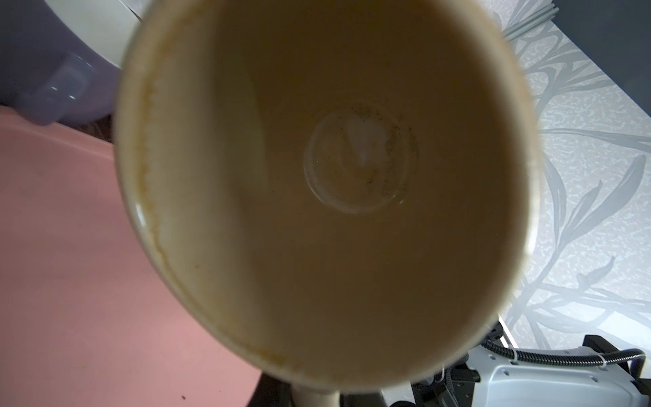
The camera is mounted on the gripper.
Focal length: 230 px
How far into the scene is the point at column 432, row 388, counting from the camera?
Answer: 25.7 centimeters
Is the separation between the point at column 540, row 267 and the camera under 100 centimeters?
Answer: yes
Which sits further from the lens, the point at column 549, row 157 or the point at column 86, row 298?
Answer: the point at column 549, row 157
The point at column 563, row 271 is how far from the point at column 432, row 388?
Answer: 60.5 centimeters
For this image, determine the depth of the point at column 187, row 324.
Answer: 22.3 centimeters
Compute the depth of the point at column 563, row 271 in camera coordinates.
Answer: 59.5 centimeters
